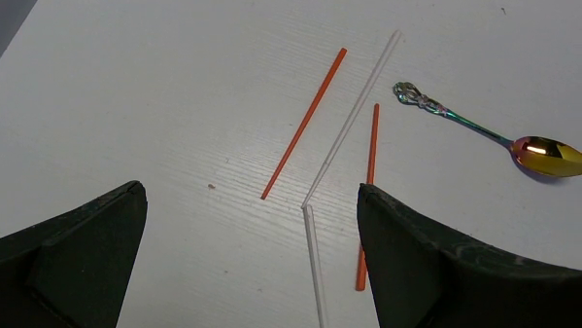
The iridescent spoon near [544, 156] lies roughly 365 millimeters from the fingertips.
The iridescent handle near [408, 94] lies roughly 317 millimeters from the fingertips.
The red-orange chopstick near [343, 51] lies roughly 308 millimeters from the fingertips.
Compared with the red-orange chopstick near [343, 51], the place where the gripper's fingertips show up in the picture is lower.
